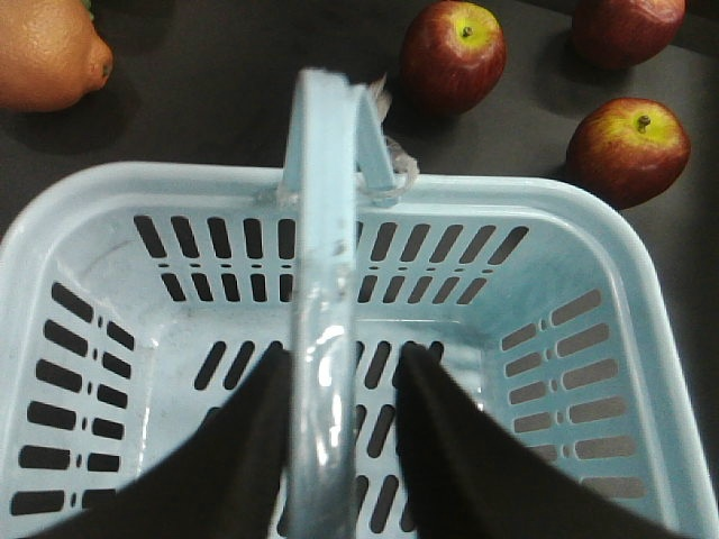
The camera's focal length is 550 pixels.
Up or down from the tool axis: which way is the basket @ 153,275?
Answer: down
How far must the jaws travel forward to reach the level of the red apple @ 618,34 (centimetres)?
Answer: about 36 cm
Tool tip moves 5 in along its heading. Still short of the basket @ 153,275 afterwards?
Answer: yes
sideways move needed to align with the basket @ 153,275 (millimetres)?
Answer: 104 mm left
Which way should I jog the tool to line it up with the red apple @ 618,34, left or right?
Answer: right
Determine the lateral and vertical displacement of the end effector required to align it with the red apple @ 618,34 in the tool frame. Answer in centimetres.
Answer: 21 cm right; 7 cm up
